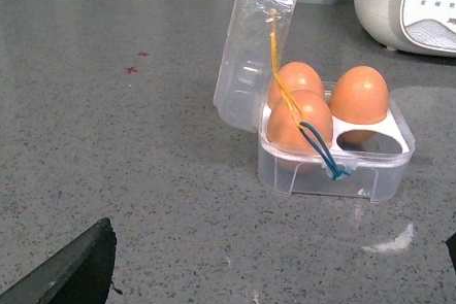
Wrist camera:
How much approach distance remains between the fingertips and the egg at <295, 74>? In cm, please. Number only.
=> 19.7
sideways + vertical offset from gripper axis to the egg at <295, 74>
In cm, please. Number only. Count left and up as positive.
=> -2.6, -3.0
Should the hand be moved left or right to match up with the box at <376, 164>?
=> right
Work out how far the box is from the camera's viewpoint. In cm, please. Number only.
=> 24.7
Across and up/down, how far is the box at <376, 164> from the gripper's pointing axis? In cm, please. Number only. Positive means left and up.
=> -6.9, -6.3
